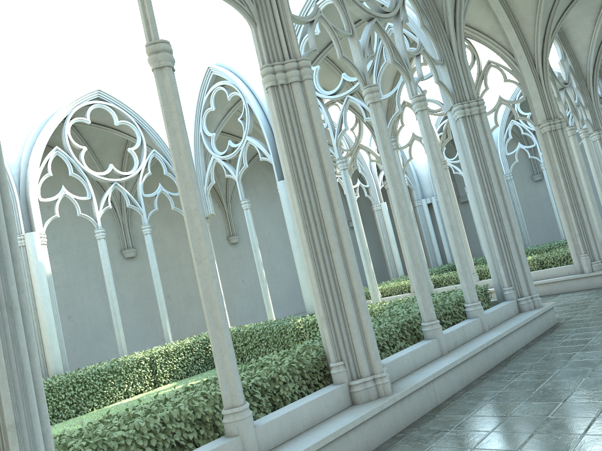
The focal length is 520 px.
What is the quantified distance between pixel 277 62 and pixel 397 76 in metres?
10.5

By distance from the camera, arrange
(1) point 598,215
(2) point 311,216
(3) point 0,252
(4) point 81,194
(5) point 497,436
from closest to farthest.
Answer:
(3) point 0,252 < (5) point 497,436 < (2) point 311,216 < (1) point 598,215 < (4) point 81,194

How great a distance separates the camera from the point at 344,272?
5.49 meters

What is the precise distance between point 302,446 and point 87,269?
14.1m

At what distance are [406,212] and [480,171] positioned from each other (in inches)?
109

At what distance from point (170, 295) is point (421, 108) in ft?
42.9

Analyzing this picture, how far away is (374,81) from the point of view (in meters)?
10.4

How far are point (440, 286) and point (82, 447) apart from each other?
1308cm

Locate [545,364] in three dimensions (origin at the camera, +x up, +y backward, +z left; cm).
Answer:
(-173, -649, -304)

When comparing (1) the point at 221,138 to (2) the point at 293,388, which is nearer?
(2) the point at 293,388

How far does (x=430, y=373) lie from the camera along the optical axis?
5.88 meters

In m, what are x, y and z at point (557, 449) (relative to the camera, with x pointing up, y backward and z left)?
(-1.72, -3.99, -1.96)

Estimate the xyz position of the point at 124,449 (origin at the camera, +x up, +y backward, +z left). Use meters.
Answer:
(-1.72, -4.01, 1.35)

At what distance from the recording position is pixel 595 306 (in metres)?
9.62

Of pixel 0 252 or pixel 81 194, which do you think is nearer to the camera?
pixel 0 252

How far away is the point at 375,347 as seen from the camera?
541 centimetres

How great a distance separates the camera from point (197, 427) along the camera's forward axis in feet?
14.8

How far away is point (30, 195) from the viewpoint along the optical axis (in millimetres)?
11744

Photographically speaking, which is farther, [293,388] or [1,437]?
[293,388]

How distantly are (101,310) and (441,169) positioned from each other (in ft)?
41.7

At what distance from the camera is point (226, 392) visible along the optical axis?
4.34m

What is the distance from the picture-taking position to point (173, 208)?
14.5m

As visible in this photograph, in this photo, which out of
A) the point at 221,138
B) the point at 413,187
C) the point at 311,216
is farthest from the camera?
the point at 413,187
